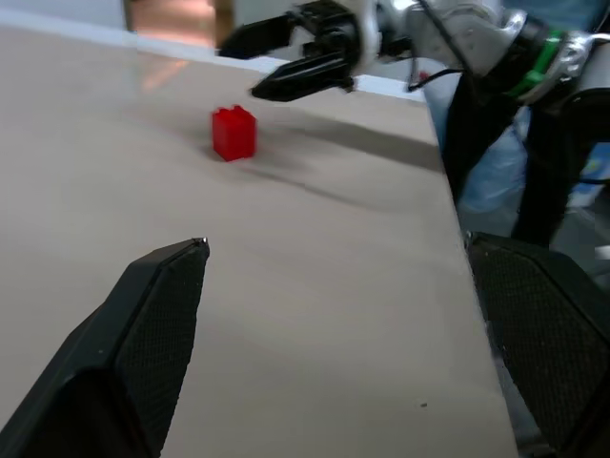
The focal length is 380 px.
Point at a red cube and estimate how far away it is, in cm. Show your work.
Position in the image: (234, 132)
Edge pixels: (234, 105), (234, 160)
Apparent size = 160 - 105 = 55 px
Real size ≈ 5.3 cm
Depth = focal length × real size / apparent size = 380 × 5.3 / 55 = 36.6 cm
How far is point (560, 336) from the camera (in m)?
0.066
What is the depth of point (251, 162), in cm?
35.9
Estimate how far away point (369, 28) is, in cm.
32.2
